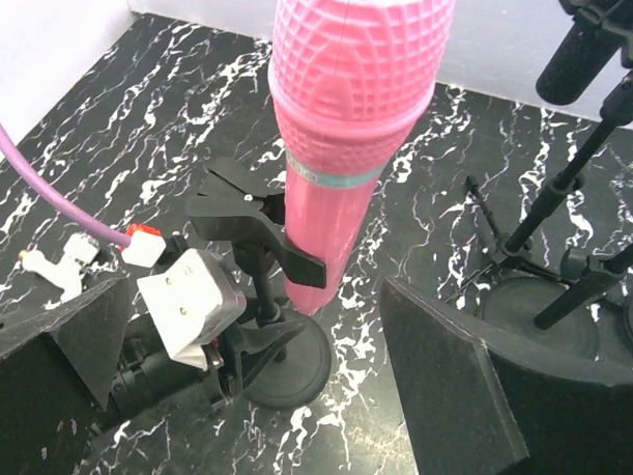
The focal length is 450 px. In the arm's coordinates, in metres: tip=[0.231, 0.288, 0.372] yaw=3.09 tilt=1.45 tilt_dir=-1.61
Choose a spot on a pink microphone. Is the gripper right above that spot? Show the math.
Pink microphone: at (360, 28)
Going straight down, the gripper lands at: (303, 443)
Error right in the picture ~ 0.035 m
Error up in the picture ~ 0.024 m
Picture right, in the arm's axes = (cos(yaw), sin(yaw)) = (cos(3.09), sin(3.09)) = (-0.999, 0.052)
Picture up, in the arm's axes = (-sin(yaw), cos(yaw)) = (-0.052, -0.999)
Move = error right * picture right + error up * picture up = 0.035 * (-0.999, 0.052) + 0.024 * (-0.052, -0.999) = (-0.036, -0.022) m
New position = tip + move = (0.231, 0.288) + (-0.036, -0.022) = (0.195, 0.266) m
Distance to move = sqrt((-0.036)**2 + (-0.022)**2) = 0.042 m
Lined up (within 0.02 m)? 0.042 >= 0.02, so no
